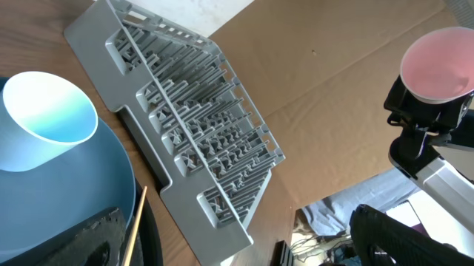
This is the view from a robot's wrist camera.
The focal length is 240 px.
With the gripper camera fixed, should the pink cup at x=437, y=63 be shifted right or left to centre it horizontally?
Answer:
Left.
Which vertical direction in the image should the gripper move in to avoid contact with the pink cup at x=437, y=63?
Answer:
Down.
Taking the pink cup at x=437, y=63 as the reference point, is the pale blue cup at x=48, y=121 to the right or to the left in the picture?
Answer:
Left.
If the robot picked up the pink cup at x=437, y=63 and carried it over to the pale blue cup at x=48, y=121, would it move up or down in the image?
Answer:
Down.
